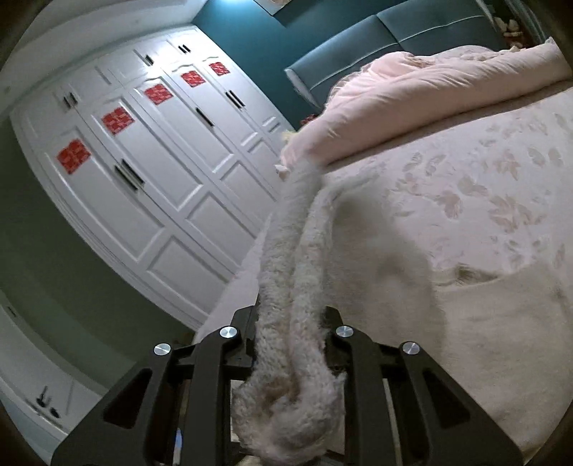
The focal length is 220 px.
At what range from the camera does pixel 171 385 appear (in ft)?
0.187

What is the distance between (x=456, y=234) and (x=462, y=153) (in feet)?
0.903

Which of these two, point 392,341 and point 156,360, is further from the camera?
point 392,341

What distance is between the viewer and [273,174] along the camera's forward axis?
183.5 cm

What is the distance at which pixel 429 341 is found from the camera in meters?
0.216

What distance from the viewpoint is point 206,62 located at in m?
1.458

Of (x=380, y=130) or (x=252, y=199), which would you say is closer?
(x=380, y=130)

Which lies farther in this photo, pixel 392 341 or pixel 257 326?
pixel 392 341

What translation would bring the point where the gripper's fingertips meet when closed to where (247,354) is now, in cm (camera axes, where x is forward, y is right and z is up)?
(-5.3, -1.6, -1.1)

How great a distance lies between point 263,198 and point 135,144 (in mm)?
1037

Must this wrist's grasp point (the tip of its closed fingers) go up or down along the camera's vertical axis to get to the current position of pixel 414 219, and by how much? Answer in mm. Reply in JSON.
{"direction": "up", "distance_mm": 65}

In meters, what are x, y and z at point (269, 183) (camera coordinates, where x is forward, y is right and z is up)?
(1.781, -0.136, 0.404)

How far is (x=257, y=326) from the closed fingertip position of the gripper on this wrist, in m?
0.042

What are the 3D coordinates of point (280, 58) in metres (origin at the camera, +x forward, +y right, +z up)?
(1.517, -0.046, 1.556)

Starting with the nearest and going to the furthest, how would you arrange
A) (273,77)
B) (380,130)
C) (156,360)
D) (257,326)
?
1. (156,360)
2. (257,326)
3. (380,130)
4. (273,77)

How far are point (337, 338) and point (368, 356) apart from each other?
0.017m

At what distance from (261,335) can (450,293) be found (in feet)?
0.938

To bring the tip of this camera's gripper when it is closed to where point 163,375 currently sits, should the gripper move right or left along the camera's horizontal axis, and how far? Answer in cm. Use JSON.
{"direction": "left", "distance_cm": 4.3}

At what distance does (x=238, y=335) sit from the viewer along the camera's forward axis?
8.2cm

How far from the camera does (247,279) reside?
686 millimetres

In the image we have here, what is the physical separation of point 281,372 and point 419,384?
0.052 metres

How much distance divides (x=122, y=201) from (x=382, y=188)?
1247mm

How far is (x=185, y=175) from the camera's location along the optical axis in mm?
1284

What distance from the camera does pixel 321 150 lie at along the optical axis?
874mm

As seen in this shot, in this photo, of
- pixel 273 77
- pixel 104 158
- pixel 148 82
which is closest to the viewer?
pixel 104 158

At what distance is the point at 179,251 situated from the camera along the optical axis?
1.180 m

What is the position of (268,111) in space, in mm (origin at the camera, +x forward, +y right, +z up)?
(1900, -167, 1172)
